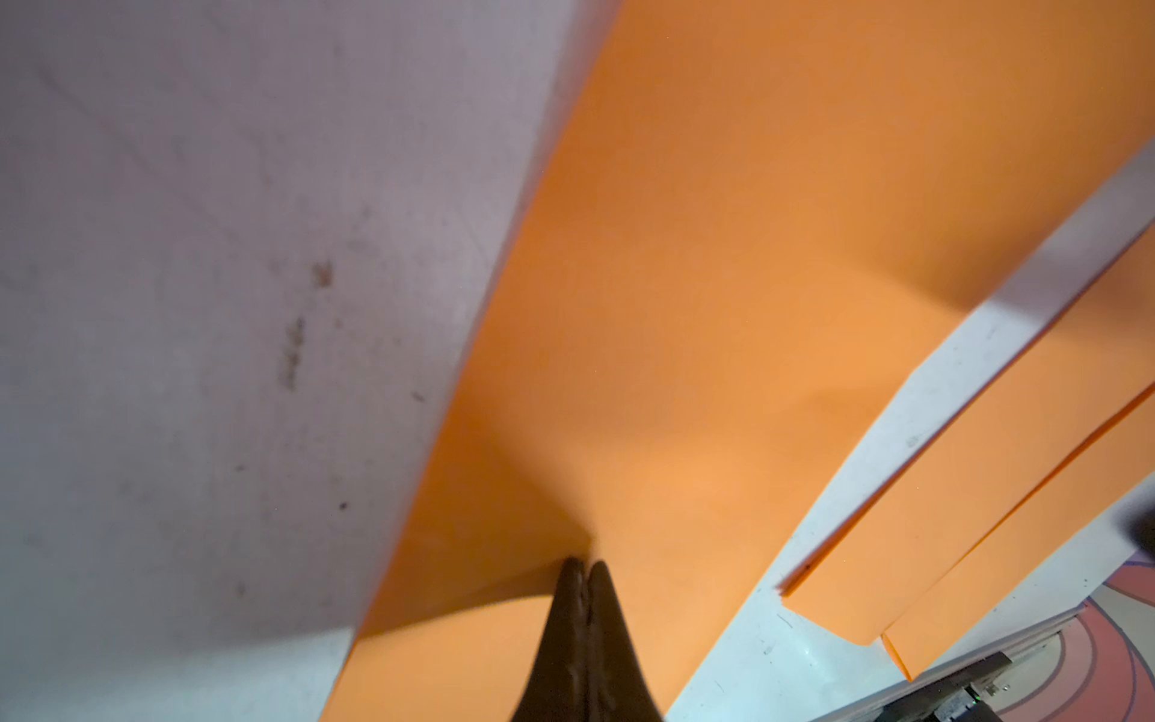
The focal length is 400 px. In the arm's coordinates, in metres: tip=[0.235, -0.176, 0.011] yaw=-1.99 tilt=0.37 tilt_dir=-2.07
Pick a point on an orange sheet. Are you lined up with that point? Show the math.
Orange sheet: pixel (992, 477)
Spot straight below the gripper: (577, 577)
Offset right in the image ≈ 0.175 m
Offset up in the image ≈ -0.027 m, after correcting for the viewing angle (in raw pixels, the point is above the landing spot)
Image right, in the arm's axes = (cos(yaw), sin(yaw)) = (cos(-1.99), sin(-1.99)) = (-0.407, -0.913)
Image up, in the arm's axes = (-sin(yaw), cos(yaw)) = (0.913, -0.407)
Move = offset right × image right + offset up × image up = 0.175 × (-0.407, -0.913) + (-0.027) × (0.913, -0.407) = (-0.096, -0.149) m
Goal = tip + move = (0.235, -0.176) + (-0.096, -0.149) = (0.139, -0.325) m
Length of the move = √((-0.096)² + (-0.149)²) = 0.177 m
Lined up (within 0.02 m)? 0.177 ≥ 0.02, so no
